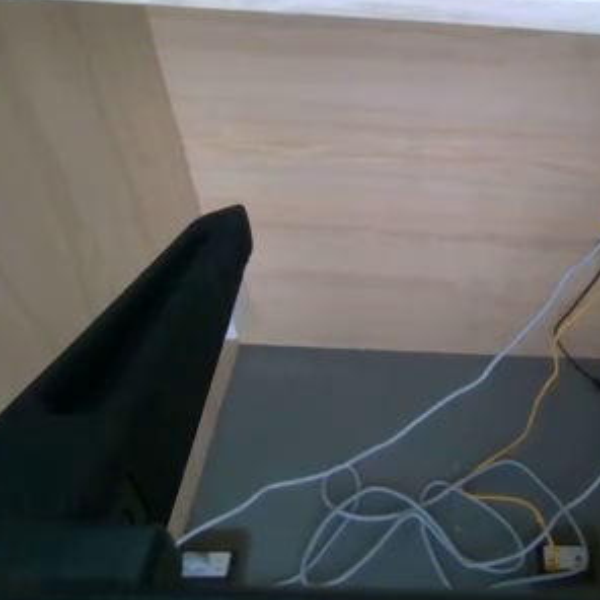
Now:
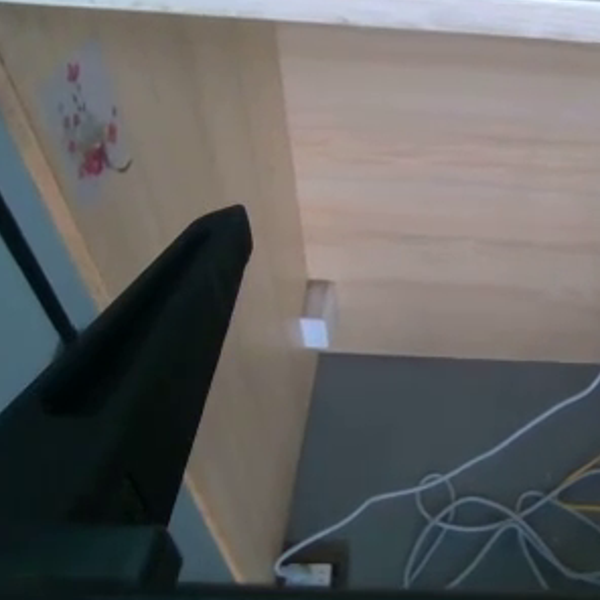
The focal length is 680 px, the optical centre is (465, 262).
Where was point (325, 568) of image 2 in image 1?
[224, 556]
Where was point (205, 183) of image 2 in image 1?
[29, 167]
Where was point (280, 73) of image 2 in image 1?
[154, 64]
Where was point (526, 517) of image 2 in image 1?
[428, 507]
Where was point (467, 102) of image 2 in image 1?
[343, 91]
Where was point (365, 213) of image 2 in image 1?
[260, 204]
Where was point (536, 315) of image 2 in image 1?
[445, 305]
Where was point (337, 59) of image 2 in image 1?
[208, 49]
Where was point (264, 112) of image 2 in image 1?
[127, 101]
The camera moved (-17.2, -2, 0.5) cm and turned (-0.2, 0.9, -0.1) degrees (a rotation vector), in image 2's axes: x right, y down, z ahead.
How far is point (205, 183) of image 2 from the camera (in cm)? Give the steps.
In image 1: (29, 167)
Lens distortion: small
With the camera's turn undone = (29, 167) rotated by (0.2, -0.9, 0.1) degrees = (14, 163)
Shift in x = 14 − 205 = -191 px
Pixels from centre = 14 − 465 = -451 px
Depth = (focal length × move right − pixels from centre × move ahead) ÷ shift = (680 × (-17.2) − (-451) × 0.5) ÷ (-191) = (-11696 − (-225.5)) ÷ (-191) = -11470.5 ÷ (-191) = 60.1 cm
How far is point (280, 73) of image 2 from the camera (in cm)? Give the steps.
In image 1: (154, 64)
Lens distortion: small
With the camera's turn undone = (154, 64) rotated by (0.2, -0.9, 0.1) degrees = (141, 59)
Shift in x = 141 − 280 = -139 px
Pixels from centre = 141 − 465 = -324 px
Depth = (focal length × move right − pixels from centre × move ahead) ÷ shift = (680 × (-17.2) − (-324) × 0.5) ÷ (-139) = (-11696 − (-162)) ÷ (-139) = -11534 ÷ (-139) = 83.0 cm
